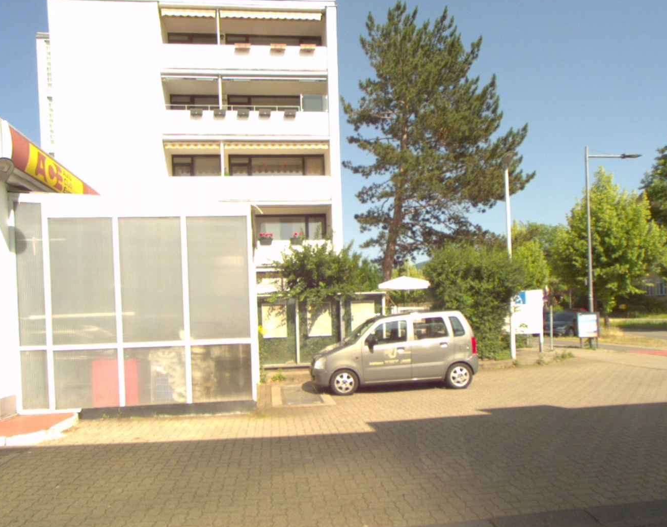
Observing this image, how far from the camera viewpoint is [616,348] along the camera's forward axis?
18.2 meters

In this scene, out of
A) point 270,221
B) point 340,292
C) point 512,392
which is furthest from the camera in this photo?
point 270,221

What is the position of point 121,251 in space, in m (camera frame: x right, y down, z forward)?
(-3.32, -0.18, 7.17)

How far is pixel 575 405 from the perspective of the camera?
25.2 ft

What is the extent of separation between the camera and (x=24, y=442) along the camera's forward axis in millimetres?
5646

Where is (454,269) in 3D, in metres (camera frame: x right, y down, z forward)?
(3.09, 0.21, 12.18)

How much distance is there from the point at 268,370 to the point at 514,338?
713 cm

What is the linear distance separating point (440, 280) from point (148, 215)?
761 centimetres

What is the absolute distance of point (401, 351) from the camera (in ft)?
30.3

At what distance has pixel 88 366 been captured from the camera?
22.5 feet

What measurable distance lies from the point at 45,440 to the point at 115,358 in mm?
1515

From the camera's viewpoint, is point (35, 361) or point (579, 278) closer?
point (35, 361)

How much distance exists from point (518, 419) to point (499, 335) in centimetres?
604

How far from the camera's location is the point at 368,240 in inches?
734

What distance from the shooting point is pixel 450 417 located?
7179mm

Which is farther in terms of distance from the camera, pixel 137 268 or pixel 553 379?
pixel 553 379

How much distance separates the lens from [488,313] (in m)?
12.5

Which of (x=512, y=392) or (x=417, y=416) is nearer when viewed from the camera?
(x=417, y=416)

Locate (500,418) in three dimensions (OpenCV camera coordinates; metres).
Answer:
(2.55, 2.39, 6.99)

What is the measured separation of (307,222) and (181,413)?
1496 cm

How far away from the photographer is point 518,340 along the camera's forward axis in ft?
51.4

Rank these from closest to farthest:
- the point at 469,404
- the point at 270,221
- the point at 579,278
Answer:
the point at 469,404 < the point at 270,221 < the point at 579,278

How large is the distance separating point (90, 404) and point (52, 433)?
0.83 meters
